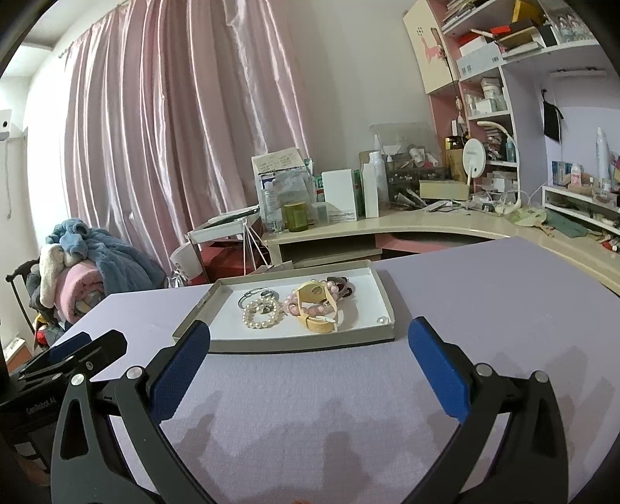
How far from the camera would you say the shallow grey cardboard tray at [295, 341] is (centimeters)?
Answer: 25.9
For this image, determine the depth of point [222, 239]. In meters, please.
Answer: 0.979
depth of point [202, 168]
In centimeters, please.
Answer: 103.6
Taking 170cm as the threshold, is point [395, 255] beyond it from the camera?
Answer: nope
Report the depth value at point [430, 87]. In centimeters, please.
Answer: 89.4
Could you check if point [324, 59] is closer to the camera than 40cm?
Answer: nope
